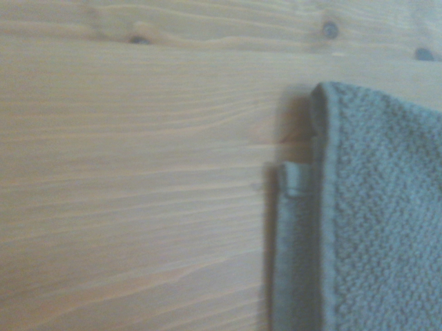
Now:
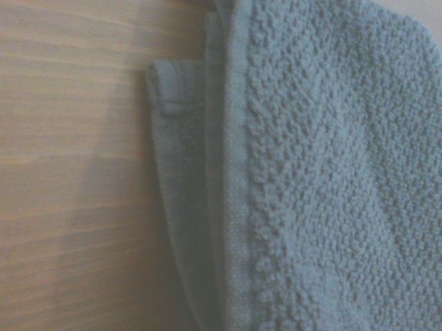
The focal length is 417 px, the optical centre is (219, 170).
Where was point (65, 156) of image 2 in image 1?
[227, 255]
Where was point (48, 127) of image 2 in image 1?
[216, 238]
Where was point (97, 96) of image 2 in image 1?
[241, 214]
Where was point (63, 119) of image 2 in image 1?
[224, 232]
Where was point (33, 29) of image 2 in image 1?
[204, 182]
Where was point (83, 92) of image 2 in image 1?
[233, 213]
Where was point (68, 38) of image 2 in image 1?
[222, 182]
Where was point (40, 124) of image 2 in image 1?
[212, 237]
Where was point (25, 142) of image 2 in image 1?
[206, 250]
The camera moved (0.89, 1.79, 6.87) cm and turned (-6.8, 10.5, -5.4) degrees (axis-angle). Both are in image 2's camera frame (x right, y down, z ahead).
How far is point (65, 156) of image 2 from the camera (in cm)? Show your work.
Match in image 1: (227, 255)
Lens distortion: small
With the camera's turn undone = (227, 255) rotated by (6.8, -10.5, 5.4) degrees = (145, 202)
Shift in x = 145 - 65 = 80 px
Pixels from centre = 145 - 219 = -74 px
Depth = (focal length * move right - pixels from centre * move ahead) / shift = (417 * 0.89 - (-74) * 6.87) / 80 = (371.13 - (-508.38)) / 80 = 879.51 / 80 = 11.0 cm
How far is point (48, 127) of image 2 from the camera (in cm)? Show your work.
Match in image 1: (216, 238)
Lens distortion: small
With the camera's turn undone = (216, 238) rotated by (6.8, -10.5, 5.4) degrees = (135, 184)
Shift in x = 135 - 48 = 87 px
Pixels from centre = 135 - 219 = -84 px
Depth = (focal length * move right - pixels from centre * move ahead) / shift = (417 * 0.89 - (-84) * 6.87) / 87 = (371.13 - (-577.08)) / 87 = 948.21 / 87 = 10.9 cm
